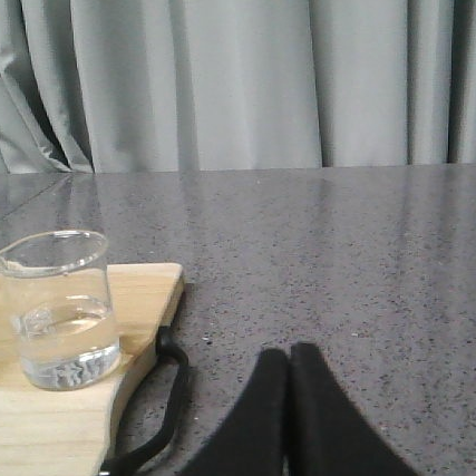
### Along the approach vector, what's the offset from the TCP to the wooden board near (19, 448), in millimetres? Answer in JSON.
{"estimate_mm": 76}

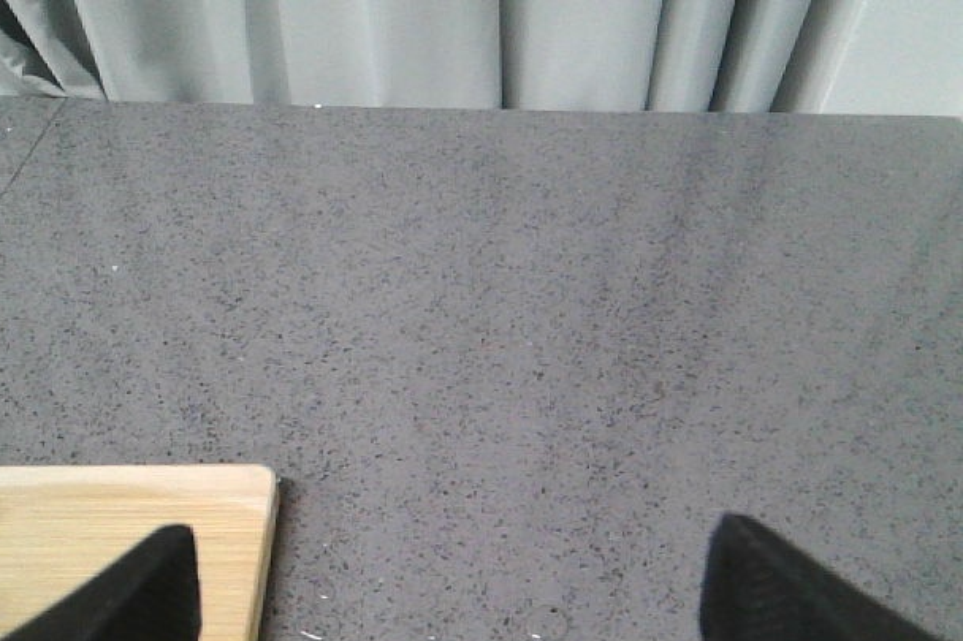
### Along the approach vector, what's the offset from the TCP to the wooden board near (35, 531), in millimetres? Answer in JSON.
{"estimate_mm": 179}

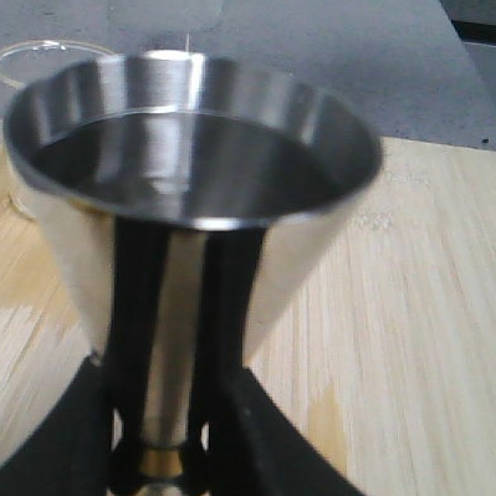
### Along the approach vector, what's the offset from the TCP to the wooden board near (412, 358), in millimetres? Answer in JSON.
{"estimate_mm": 79}

